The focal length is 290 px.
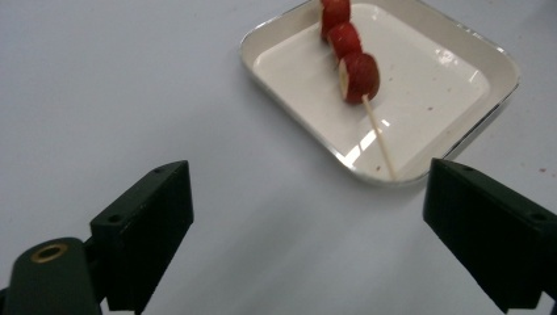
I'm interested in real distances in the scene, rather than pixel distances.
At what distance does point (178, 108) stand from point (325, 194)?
0.372ft

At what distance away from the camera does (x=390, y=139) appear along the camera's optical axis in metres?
0.18

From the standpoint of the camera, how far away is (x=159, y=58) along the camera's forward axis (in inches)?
8.48

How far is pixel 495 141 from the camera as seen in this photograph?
0.18 m

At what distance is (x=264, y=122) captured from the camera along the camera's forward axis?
0.19 metres

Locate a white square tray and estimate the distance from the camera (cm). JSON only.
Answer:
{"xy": [461, 59], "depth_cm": 21.5}

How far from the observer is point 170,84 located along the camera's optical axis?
0.667ft

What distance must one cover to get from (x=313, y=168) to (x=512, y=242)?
11.3 cm

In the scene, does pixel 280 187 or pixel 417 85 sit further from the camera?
pixel 417 85

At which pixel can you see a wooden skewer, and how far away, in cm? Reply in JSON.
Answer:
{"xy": [377, 135], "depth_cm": 17.9}

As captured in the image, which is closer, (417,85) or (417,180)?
(417,180)

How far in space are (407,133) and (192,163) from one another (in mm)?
136

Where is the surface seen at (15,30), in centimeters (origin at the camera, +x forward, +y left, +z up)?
(22.7, 21.1, 10.2)

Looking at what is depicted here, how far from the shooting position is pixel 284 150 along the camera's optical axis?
17.8cm

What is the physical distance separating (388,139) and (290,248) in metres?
0.09

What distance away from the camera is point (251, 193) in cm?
16.4

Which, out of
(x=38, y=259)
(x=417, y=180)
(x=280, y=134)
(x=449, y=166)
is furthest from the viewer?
(x=280, y=134)

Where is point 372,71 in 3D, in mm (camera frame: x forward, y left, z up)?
(175, -58, 53)

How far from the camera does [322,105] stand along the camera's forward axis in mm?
192
